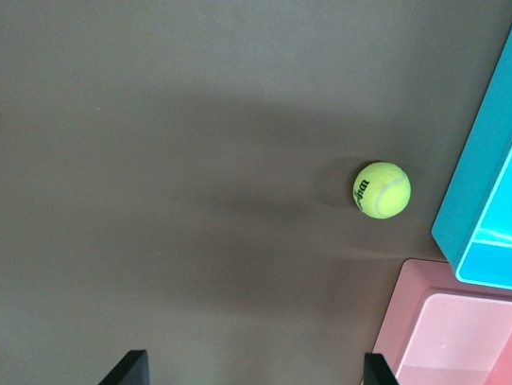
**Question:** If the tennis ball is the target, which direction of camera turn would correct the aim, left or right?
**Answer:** Right

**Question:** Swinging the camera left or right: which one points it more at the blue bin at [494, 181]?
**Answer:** Right

